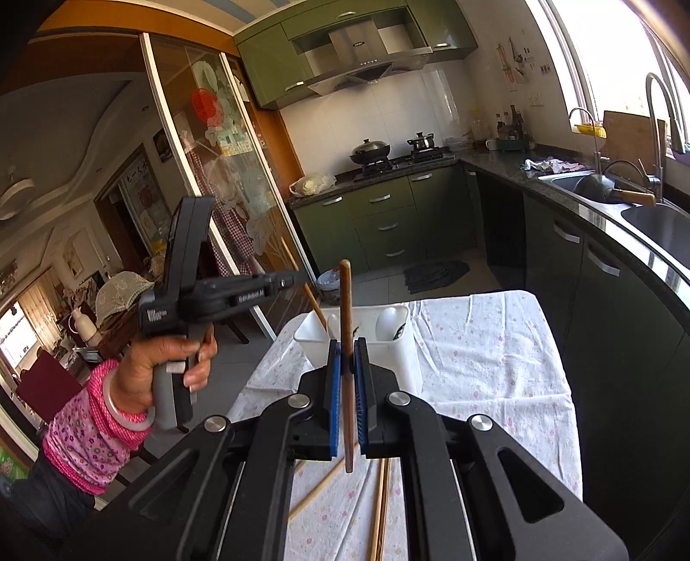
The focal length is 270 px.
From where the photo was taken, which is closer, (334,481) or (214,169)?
(334,481)

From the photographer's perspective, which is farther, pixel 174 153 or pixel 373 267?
pixel 373 267

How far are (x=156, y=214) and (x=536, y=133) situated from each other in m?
4.111

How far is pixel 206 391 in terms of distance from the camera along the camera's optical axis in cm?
163.5

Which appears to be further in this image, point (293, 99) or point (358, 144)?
point (358, 144)

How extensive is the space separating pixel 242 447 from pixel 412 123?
2.451 meters

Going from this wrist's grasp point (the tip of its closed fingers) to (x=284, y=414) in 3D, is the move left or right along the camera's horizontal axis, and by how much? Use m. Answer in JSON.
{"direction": "left", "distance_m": 0.019}

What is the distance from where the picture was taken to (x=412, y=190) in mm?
1730

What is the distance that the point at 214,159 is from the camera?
1193 mm

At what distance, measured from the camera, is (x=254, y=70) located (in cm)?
150.1

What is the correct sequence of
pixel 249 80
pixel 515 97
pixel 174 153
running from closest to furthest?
pixel 174 153 < pixel 515 97 < pixel 249 80

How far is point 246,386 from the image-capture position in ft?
1.686

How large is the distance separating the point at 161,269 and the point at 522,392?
2.443m

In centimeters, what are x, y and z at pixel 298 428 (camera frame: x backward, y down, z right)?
(-7.3, 4.4, -1.4)

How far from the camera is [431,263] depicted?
2.040 m

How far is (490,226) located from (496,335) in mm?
1233

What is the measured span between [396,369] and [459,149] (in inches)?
87.22

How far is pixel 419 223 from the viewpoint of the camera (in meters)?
1.861

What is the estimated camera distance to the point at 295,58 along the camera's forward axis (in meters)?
1.439

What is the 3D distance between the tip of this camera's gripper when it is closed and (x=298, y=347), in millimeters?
473

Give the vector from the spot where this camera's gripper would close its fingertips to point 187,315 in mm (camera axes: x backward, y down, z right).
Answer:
(-49, -13, -119)

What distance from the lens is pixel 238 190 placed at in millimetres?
1378

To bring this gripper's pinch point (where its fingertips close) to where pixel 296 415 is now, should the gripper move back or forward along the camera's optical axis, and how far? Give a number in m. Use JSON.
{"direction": "back", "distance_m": 0.055}

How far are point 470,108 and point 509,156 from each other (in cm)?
96.7

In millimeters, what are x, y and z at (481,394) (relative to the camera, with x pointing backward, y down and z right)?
(-327, 159, 202)

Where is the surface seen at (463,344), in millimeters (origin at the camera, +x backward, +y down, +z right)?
(-422, 104, 212)

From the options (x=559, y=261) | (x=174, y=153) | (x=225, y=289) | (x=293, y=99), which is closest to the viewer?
(x=225, y=289)
